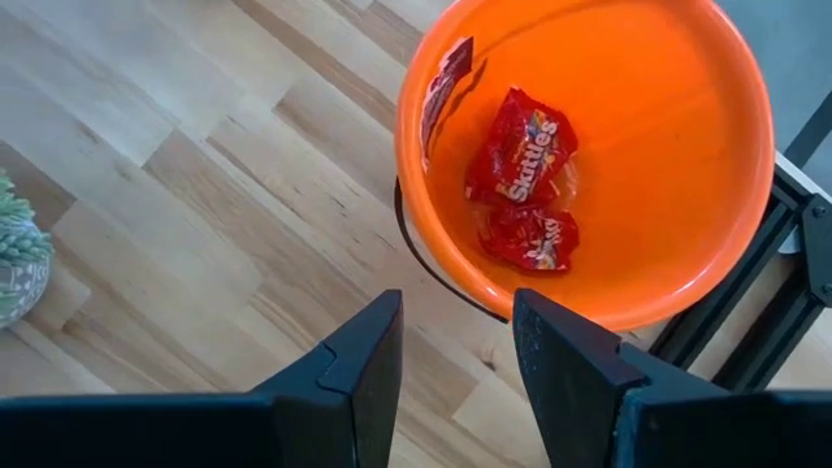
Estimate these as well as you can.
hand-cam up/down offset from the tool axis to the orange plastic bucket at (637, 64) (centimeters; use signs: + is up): +6.2
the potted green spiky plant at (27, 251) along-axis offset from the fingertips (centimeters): 11.8
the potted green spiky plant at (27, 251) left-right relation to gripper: left
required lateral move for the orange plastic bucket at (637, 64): right
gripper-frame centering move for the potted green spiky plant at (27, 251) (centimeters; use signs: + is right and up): -23.3, -3.5
